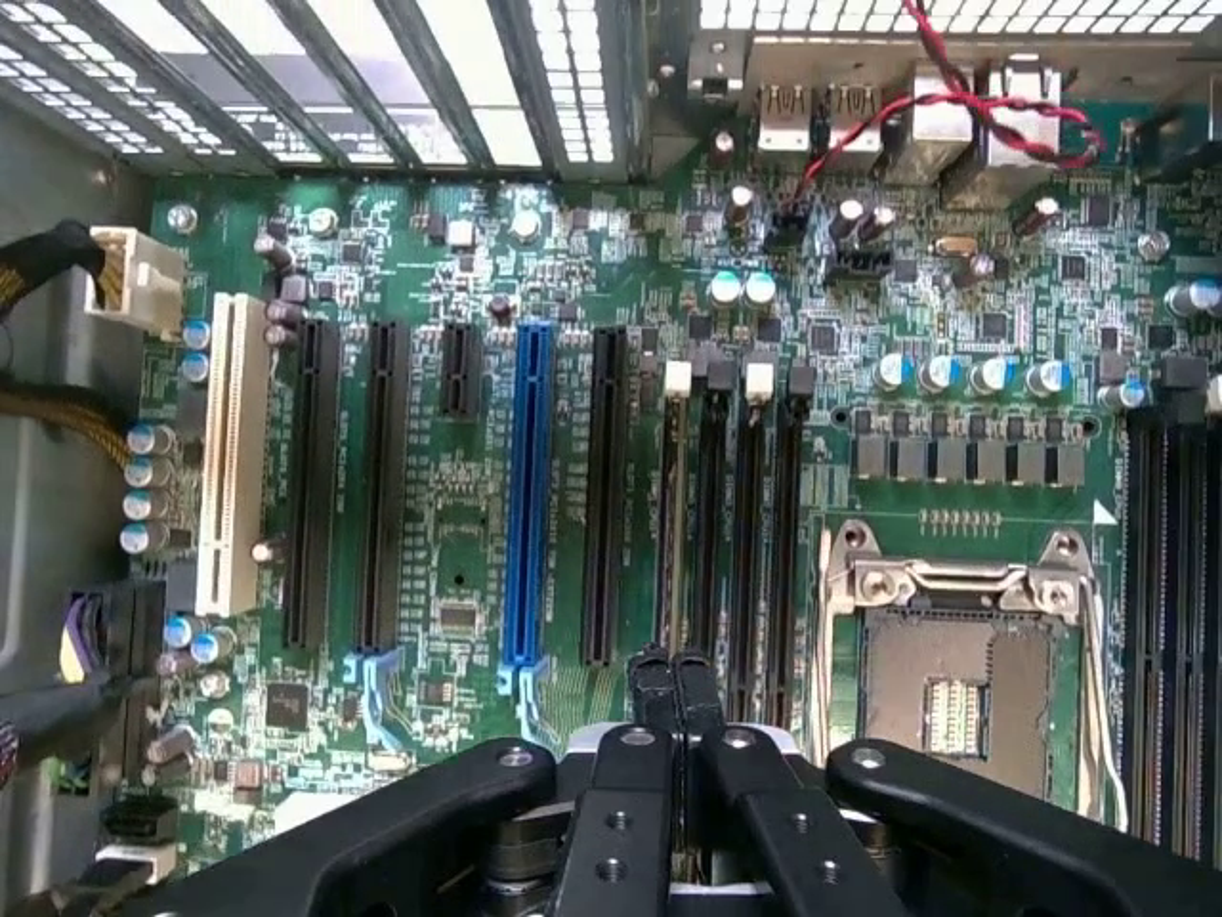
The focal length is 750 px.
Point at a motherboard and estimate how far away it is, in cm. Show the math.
Pixel: (503, 438)
Edge pixels: (131, 526), (1126, 477)
Apparent size = sqrt((1126 - 131)^2 + (526 - 477)^2) = 996 px
Actual size ≈ 27.0 cm
Depth = focal length * actual size / apparent size = 750 * 27.0 / 996 = 20.3 cm
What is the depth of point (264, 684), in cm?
21.0
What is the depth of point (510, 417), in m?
0.209
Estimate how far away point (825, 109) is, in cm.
19.4
